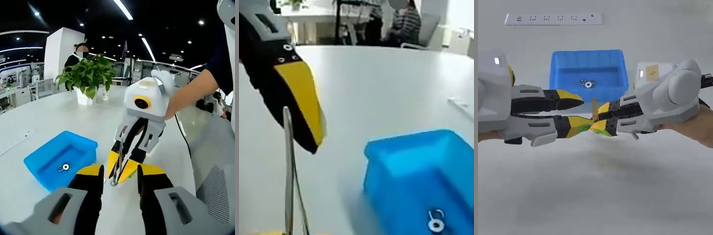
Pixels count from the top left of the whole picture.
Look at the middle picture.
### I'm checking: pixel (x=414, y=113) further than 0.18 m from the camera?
yes

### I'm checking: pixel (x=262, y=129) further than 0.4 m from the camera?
no

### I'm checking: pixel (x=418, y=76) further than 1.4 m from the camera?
no

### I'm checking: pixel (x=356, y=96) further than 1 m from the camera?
no

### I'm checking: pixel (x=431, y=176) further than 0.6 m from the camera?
no

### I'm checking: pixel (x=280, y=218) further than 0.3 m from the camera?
no

